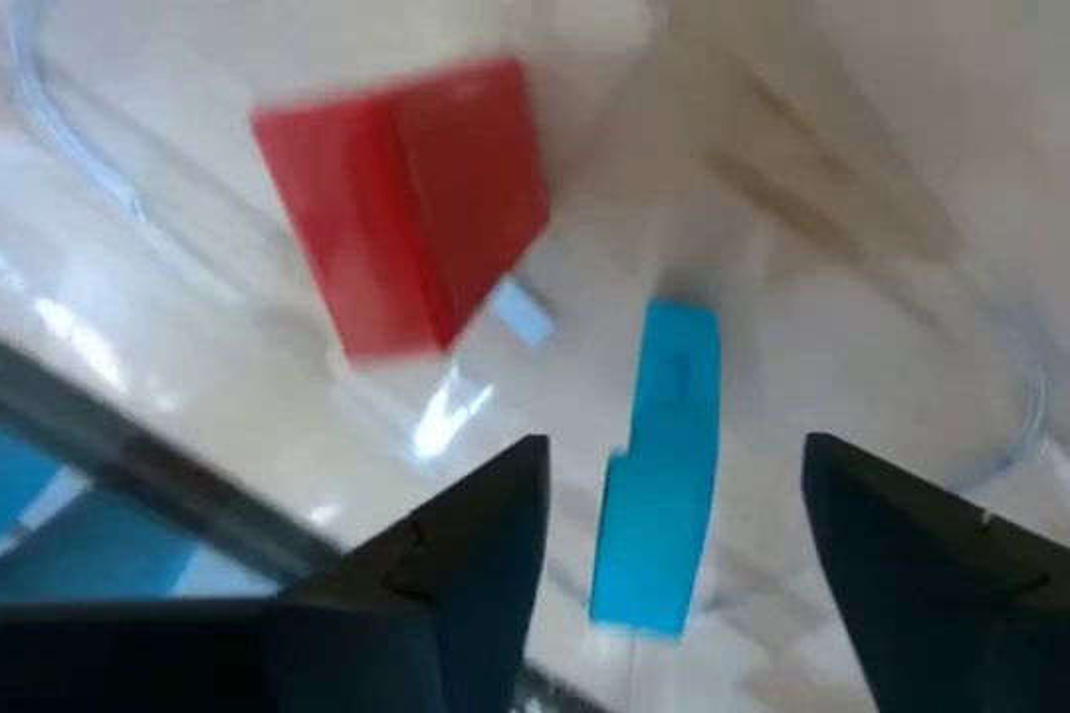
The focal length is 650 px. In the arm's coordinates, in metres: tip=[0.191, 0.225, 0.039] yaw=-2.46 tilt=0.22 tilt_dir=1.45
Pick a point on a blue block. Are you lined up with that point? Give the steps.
Blue block: pixel (658, 486)
Spot straight below the gripper: (685, 462)
Error right in the picture ≈ -0.004 m
Error up in the picture ≈ -0.002 m
Picture right, in the arm's axes = (cos(yaw), sin(yaw)) = (cos(-2.46), sin(-2.46)) = (-0.777, -0.630)
Picture up, in the arm's axes = (-sin(yaw), cos(yaw)) = (0.630, -0.777)
Move = error right · picture right + error up · picture up = -0.004 · (-0.777, -0.630) + (-0.002) · (0.630, -0.777) = (0.002, 0.004) m
Target = tip + move = (0.191, 0.225) + (0.002, 0.004) = (0.193, 0.229) m
Distance to move = √(0.002² + 0.004²) = 0.004 m
Lined up (within 0.02 m)? 0.004 < 0.02, so yes
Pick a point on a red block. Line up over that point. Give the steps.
Red block: pixel (403, 159)
Spot straight below the gripper: (685, 462)
Error right in the picture ≈ -0.035 m
Error up in the picture ≈ 0.052 m
Picture right, in the arm's axes = (cos(yaw), sin(yaw)) = (cos(-2.46), sin(-2.46)) = (-0.777, -0.630)
Picture up, in the arm's axes = (-sin(yaw), cos(yaw)) = (0.630, -0.777)
Move = error right · picture right + error up · picture up = -0.035 · (-0.777, -0.630) + 0.052 · (0.630, -0.777) = (0.060, -0.018) m
Target = tip + move = (0.191, 0.225) + (0.060, -0.018) = (0.251, 0.207) m
Distance to move = √(0.060² + (-0.018)²) = 0.063 m
Lined up to begin with (within 0.02 m)? 0.063 ≥ 0.02, so no
